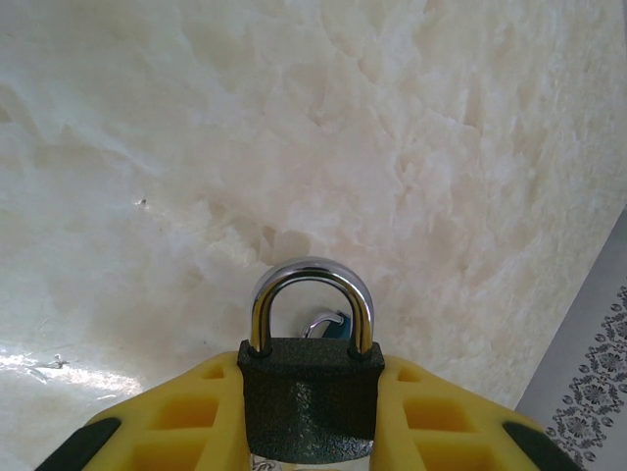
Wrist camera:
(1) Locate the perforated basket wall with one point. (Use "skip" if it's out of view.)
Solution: skip
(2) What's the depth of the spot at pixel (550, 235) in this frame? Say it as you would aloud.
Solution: forty-nine centimetres
